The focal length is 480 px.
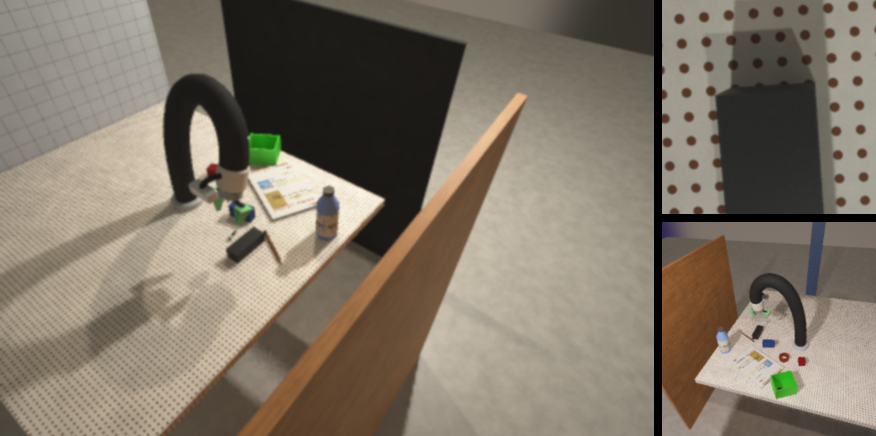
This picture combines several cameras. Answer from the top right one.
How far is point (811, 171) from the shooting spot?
0.187 m

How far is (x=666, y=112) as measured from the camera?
0.223m

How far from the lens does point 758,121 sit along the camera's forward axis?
0.187 m

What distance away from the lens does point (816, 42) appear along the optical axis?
0.212 meters

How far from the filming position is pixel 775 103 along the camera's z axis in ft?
0.607

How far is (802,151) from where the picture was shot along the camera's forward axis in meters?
0.186

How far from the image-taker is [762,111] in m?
0.186

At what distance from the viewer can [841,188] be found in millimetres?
220

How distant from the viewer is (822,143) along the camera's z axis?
21.8 cm
